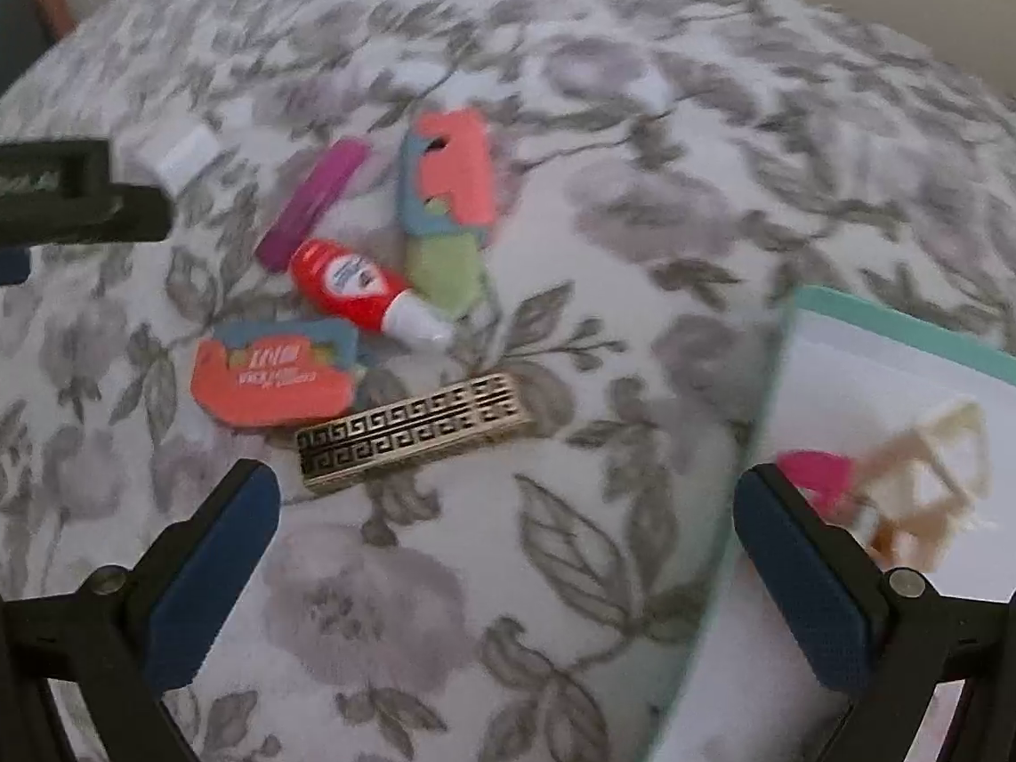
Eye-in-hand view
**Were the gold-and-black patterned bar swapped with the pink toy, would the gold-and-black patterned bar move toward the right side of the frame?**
Yes

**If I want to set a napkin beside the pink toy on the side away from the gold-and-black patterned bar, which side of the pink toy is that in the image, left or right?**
Right

